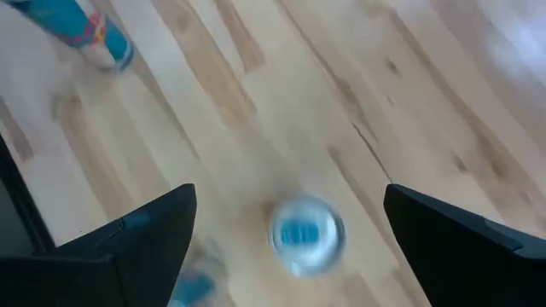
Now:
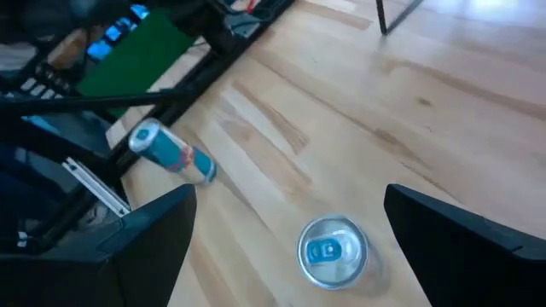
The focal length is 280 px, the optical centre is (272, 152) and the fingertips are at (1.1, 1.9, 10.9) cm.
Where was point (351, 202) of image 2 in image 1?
[295, 148]
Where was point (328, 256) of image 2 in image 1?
[304, 240]
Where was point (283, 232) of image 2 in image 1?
[215, 164]
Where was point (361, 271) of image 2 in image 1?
[335, 262]
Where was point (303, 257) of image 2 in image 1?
[274, 232]
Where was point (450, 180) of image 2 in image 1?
[387, 155]
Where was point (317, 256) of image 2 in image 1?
[294, 238]
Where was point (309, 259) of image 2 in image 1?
[282, 238]
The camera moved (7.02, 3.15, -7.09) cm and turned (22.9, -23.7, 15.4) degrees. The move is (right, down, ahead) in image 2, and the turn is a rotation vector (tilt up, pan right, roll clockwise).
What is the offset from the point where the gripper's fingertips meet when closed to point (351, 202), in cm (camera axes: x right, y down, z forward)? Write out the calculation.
Same point in image 1: (295, 148)
Lens distortion: small
Corrected for the turn = (295, 148) rotated by (-22.9, 23.7, -15.4) degrees = (446, 248)
Shift in x = 446 − 351 = 95 px
Pixels from centre = 446 − 272 = 174 px
Depth = (focal length × move right − pixels from centre × move ahead) ÷ shift = (280 × 7.02 − 174 × (-7.09)) ÷ 95 = (1965.6 − (-1233.66)) ÷ 95 = 3199.26 ÷ 95 = 33.7 cm
Right of the camera = (x − centre x) × depth ÷ focal length = (351 − 272) × 33.7 ÷ 280 = 9.5 cm
Down from the camera = (y − centre y) × depth ÷ focal length = (202 − 152) × 33.7 ÷ 280 = 6.0 cm
Offset = (right, down, depth) − fingertips = (9.5, 6.0, 33.7) − (1.1, 1.9, 10.9) = (8.4, 4.1, 22.8) cm
Between the fingers? no
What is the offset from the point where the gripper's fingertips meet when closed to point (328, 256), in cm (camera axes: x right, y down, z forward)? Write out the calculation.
Same point in image 1: (304, 240)
Lens distortion: small
Corrected for the turn = (304, 240) rotated by (-22.9, 23.7, -15.4) degrees = (521, 387)
Shift in x = 521 − 328 = 193 px
Pixels from centre = 521 − 272 = 249 px
Depth = (focal length × move right − pixels from centre × move ahead) ÷ shift = (280 × 7.02 − 249 × (-7.09)) ÷ 193 = (1965.6 − (-1765.41)) ÷ 193 = 3731.01 ÷ 193 = 19.3 cm
Right of the camera = (x − centre x) × depth ÷ focal length = (328 − 272) × 19.3 ÷ 280 = 3.9 cm
Down from the camera = (y − centre y) × depth ÷ focal length = (256 − 152) × 19.3 ÷ 280 = 7.2 cm
Offset = (right, down, depth) − fingertips = (3.9, 7.2, 19.3) − (1.1, 1.9, 10.9) = (2.8, 5.3, 8.4) cm
Between the fingers? no
